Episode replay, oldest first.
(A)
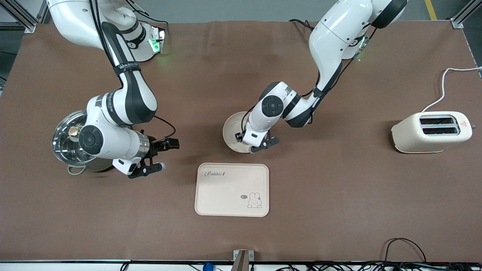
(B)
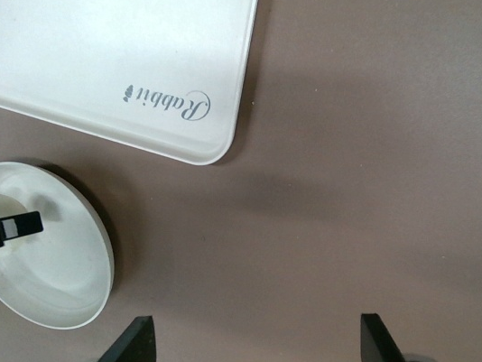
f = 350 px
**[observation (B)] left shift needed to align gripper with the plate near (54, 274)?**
yes

